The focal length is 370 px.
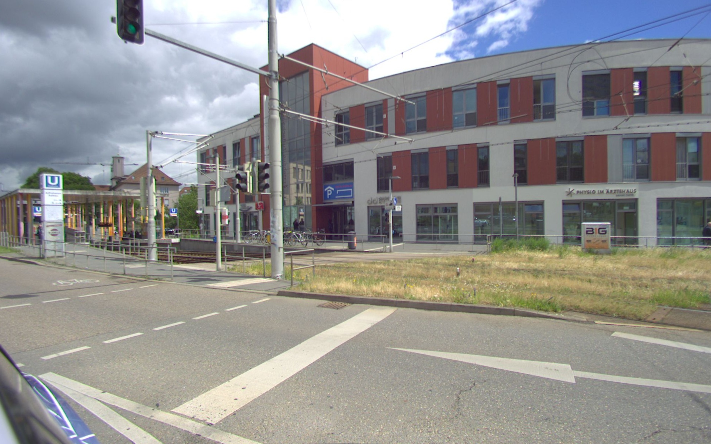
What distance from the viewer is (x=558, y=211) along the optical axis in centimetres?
2345

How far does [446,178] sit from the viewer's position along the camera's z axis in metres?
25.8

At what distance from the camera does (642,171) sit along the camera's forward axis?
22.8 meters

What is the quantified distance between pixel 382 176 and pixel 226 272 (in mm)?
18080

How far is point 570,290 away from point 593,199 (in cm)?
1847

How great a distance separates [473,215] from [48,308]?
23.0 meters

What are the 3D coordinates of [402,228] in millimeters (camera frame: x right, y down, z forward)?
(3878, 590, 27290)

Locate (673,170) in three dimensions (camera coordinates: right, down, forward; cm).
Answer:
(1970, -295, 2247)

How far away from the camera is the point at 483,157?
82.0 feet

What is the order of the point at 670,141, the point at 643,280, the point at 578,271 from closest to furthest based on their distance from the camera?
the point at 643,280 < the point at 578,271 < the point at 670,141

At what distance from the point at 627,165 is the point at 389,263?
1848cm

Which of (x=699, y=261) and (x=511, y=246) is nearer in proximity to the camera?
(x=699, y=261)

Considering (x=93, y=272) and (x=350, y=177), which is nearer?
(x=93, y=272)

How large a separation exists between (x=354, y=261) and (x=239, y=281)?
6626 millimetres

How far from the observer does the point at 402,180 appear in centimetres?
2718

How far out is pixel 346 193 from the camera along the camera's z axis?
3011 cm

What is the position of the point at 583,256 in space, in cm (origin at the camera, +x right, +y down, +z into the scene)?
(988, 148, 1564)

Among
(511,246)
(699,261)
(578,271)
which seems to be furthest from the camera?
(511,246)

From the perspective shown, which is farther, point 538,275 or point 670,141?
point 670,141

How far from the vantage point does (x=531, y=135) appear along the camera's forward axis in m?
23.8

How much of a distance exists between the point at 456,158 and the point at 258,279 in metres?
18.8

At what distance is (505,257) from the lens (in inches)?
591

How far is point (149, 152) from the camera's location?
1719 cm
